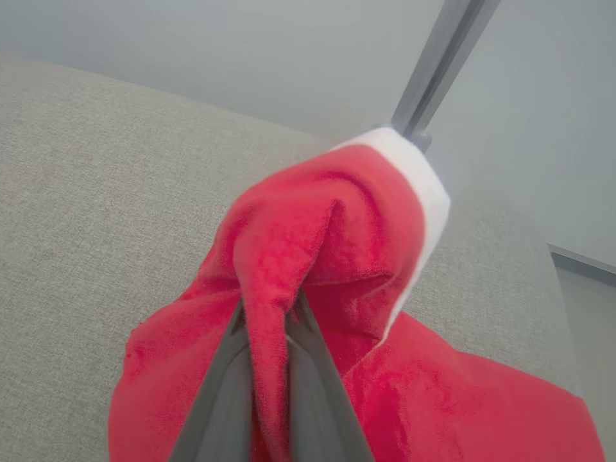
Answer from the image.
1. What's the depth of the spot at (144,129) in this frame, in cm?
31.1
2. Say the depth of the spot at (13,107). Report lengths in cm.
29.9
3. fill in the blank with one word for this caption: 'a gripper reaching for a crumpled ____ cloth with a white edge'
red
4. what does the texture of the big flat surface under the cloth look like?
finely speckled, grainy
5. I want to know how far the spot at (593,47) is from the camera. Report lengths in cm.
47.8
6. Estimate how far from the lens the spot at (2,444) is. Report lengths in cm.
13.8
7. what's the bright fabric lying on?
a grey speckled surface
